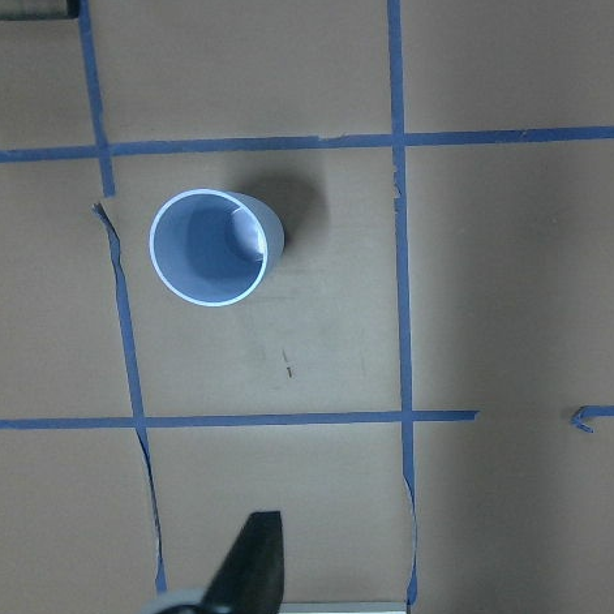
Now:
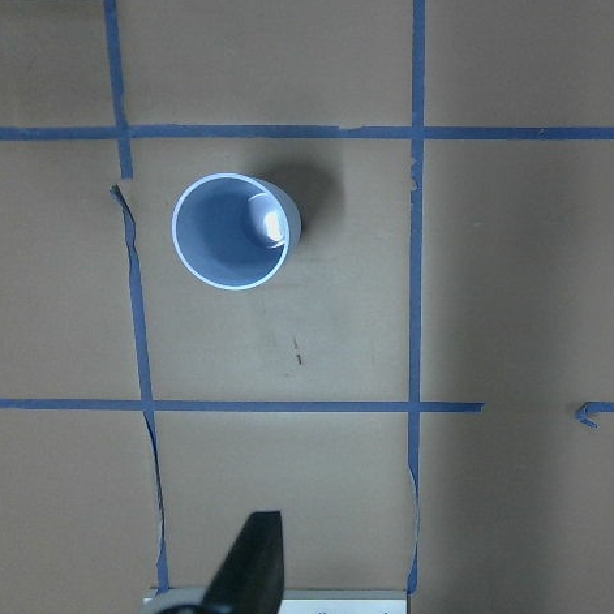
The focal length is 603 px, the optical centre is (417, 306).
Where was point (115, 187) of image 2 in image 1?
[98, 205]
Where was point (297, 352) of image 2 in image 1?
[287, 365]
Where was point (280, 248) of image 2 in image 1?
[261, 262]
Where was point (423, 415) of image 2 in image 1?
[416, 424]
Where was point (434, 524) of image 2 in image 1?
[432, 534]
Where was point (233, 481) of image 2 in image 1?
[228, 496]
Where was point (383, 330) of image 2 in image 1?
[373, 340]
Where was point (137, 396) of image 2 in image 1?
[129, 414]
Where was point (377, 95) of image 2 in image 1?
[356, 104]
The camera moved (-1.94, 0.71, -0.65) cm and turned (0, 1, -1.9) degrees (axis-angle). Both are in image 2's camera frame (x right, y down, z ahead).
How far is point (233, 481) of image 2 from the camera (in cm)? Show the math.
In image 1: (228, 496)
Lens distortion: small
Corrected for the turn = (228, 496) rotated by (0, -1, 1.9) degrees = (210, 491)
Parallax in x = 210 - 233 = -23 px
Pixels from centre = 210 - 417 = -207 px
Depth = (focal length * move right - pixels from centre * move ahead) / parallax = (603 * (-1.94) - (-207) * (-0.65)) / (-23) = (-1169.82 - 134.55) / (-23) = -1304.37 / (-23) = 56.7 cm
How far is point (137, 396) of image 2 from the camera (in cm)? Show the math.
In image 1: (129, 414)
Lens distortion: small
Corrected for the turn = (129, 414) rotated by (0, -1, 1.9) degrees = (112, 405)
Parallax in x = 112 - 137 = -25 px
Pixels from centre = 112 - 417 = -305 px
Depth = (focal length * move right - pixels from centre * move ahead) / parallax = (603 * (-1.94) - (-305) * (-0.65)) / (-25) = (-1169.82 - 198.25) / (-25) = -1368.07 / (-25) = 54.7 cm
